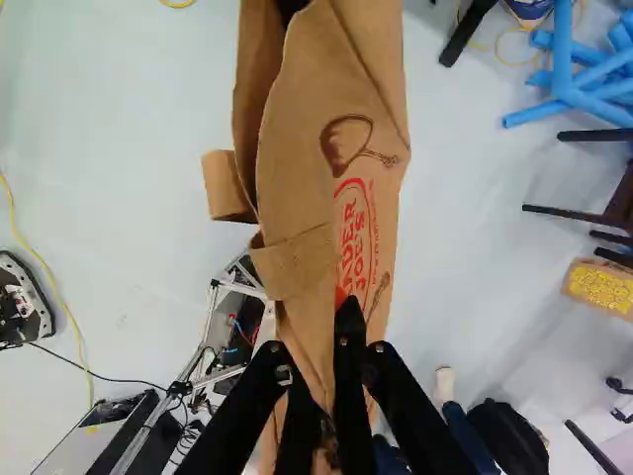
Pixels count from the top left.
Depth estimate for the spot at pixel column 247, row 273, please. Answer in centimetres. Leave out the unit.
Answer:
71.5
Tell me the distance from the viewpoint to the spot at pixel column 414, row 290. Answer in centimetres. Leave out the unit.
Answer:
133.0
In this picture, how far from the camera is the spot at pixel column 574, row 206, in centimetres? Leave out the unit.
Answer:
117.3
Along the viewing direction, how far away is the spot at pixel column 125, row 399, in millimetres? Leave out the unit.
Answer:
1591
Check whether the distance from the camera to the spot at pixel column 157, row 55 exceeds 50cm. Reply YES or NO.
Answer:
YES
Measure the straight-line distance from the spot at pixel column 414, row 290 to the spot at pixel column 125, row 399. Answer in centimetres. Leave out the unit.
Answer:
206.5
